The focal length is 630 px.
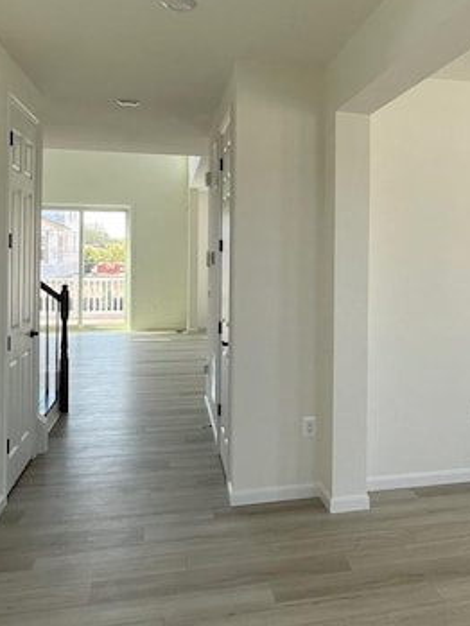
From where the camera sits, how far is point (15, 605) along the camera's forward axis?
9.72 feet

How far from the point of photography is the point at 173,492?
166 inches

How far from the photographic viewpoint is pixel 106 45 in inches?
138

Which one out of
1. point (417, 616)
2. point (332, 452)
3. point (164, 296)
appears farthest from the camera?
point (164, 296)

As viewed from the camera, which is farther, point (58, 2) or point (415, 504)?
point (415, 504)

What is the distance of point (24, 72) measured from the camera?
418 cm

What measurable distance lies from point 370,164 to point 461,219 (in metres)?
0.79

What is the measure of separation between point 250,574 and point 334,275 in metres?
1.59

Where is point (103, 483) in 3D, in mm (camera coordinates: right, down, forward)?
(-802, 1077, 4428)

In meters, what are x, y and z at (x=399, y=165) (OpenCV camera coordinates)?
(1.06, -0.95, 3.86)

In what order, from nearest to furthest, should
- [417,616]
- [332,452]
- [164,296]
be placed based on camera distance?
[417,616]
[332,452]
[164,296]

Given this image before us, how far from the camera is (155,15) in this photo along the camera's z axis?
9.72 ft

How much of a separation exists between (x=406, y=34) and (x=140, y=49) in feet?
5.75

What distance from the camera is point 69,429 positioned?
19.0ft

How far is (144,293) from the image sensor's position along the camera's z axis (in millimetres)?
11727

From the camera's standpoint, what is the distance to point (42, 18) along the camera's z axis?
314 cm

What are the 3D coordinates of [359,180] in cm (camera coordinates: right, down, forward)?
(73, -77, 352)

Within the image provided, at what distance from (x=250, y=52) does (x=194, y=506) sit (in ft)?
8.72

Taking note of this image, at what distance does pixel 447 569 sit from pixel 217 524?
1.28 m

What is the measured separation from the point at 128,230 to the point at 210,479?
7.92m

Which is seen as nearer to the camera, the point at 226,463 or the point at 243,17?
the point at 243,17

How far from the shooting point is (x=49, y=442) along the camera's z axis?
5.42 metres

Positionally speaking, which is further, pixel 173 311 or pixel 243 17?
pixel 173 311
